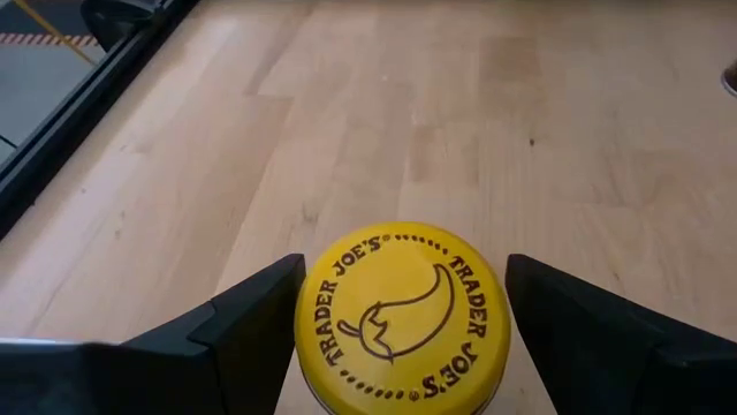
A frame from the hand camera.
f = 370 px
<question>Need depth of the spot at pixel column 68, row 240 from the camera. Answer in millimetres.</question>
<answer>Somewhere near 235 mm.</answer>
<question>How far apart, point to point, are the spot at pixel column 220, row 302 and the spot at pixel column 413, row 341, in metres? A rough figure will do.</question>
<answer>approx 0.04 m</answer>
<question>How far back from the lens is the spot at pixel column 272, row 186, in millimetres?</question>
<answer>I'd estimate 244 mm.</answer>
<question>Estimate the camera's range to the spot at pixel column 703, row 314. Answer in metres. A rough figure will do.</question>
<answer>About 0.17 m from the camera.</answer>
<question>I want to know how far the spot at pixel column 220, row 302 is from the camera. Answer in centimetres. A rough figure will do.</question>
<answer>It's 7 cm away.</answer>
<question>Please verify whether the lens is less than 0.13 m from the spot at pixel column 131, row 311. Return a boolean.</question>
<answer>False</answer>
